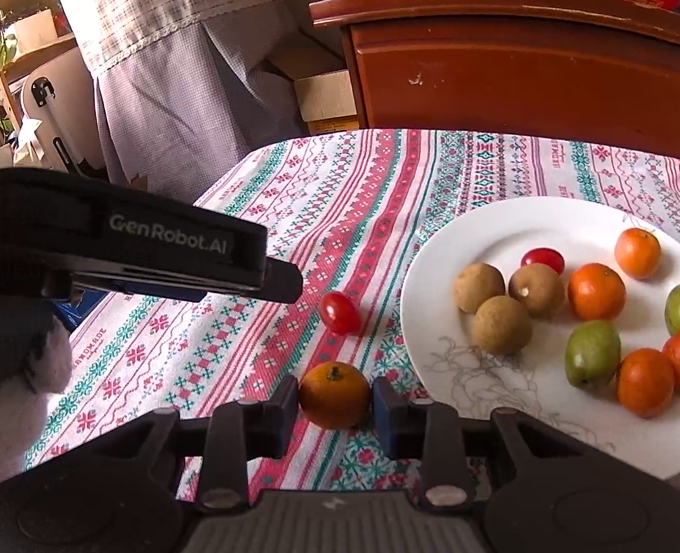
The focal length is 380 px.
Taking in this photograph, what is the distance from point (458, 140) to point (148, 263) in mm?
319

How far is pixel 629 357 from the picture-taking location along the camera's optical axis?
0.127 meters

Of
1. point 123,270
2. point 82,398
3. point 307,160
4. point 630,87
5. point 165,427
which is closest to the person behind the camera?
point 165,427

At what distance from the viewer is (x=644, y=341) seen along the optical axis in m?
0.151

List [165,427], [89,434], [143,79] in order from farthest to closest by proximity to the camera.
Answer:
[143,79] → [89,434] → [165,427]

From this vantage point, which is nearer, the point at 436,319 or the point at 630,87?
the point at 436,319

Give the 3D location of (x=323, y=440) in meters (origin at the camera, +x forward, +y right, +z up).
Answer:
(0.159, -0.007, -0.073)

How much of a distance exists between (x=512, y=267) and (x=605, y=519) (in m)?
0.187

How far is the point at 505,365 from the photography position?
0.165 meters

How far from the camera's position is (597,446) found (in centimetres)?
11.7

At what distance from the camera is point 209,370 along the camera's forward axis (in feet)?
0.666

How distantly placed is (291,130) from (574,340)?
1.759 feet

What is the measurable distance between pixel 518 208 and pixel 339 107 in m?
0.366

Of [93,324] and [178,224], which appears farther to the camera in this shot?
[93,324]

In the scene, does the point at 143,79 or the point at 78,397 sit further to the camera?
the point at 143,79

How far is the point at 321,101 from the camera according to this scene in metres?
0.528

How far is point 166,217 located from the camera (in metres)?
0.093

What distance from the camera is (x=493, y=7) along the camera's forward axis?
0.252 meters

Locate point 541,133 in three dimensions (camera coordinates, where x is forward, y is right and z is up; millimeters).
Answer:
(321, 198, 142)

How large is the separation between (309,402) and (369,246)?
0.481ft

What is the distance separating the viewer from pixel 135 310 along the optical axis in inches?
10.06

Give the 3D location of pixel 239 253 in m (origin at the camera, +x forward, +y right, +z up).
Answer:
(0.111, -0.029, 0.007)

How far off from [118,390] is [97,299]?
0.318 m
